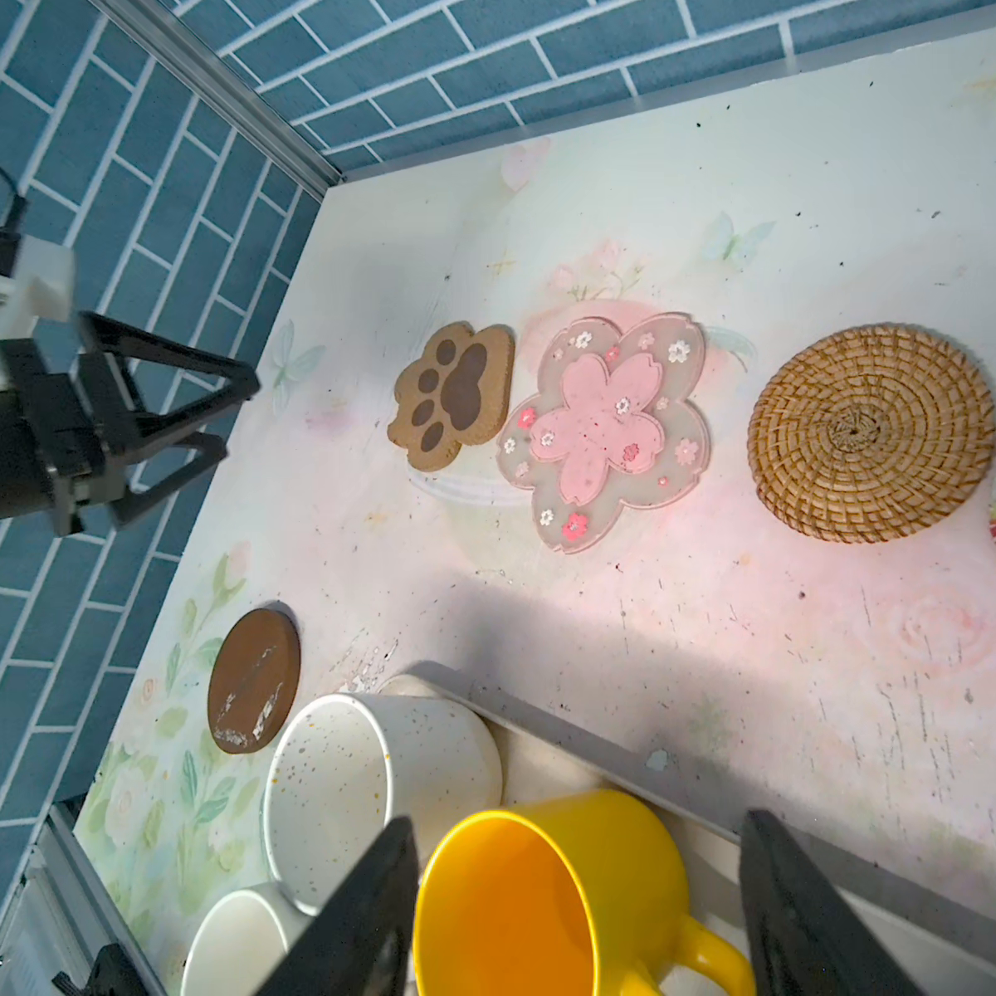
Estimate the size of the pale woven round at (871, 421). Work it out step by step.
True span ≈ 10.6 cm
Edge pixels: (871, 326), (871, 541)
Span in the image = 541 − 326 = 215 px
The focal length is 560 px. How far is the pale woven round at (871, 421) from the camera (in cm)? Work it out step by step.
Depth = focal length × true span / span in the image = 560 × 10.6 / 215 = 27.6 cm
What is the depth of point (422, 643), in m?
0.393
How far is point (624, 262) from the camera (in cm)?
39.3
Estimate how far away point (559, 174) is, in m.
0.453
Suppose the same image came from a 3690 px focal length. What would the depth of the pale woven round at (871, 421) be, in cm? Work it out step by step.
Depth = focal length × true span / span in the image = 3690 × 10.6 / 215 = 181.9 cm
